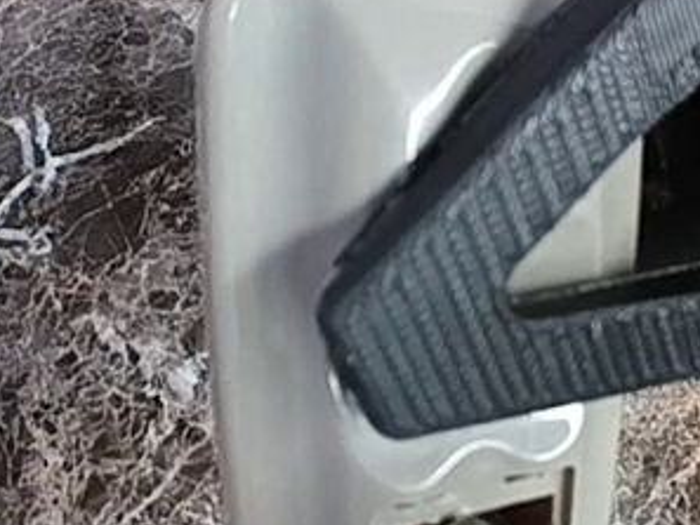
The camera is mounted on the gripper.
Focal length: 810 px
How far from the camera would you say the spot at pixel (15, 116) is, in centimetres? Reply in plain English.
Looking through the camera, the spot at pixel (15, 116) is about 28.0 centimetres away.
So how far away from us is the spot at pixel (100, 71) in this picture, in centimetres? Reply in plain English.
In this image, the depth of the spot at pixel (100, 71) is roughly 29.4 centimetres.
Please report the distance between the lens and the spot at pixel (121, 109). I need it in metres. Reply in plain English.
The spot at pixel (121, 109) has a depth from the camera of 0.292 metres.
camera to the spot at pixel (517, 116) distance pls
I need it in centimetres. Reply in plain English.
The spot at pixel (517, 116) lies at roughly 6.6 centimetres from the camera.
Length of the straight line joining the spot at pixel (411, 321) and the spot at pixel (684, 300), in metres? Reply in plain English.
Measured point to point, the spot at pixel (411, 321) and the spot at pixel (684, 300) are 0.028 metres apart.
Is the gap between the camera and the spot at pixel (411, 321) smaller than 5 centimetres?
Nope
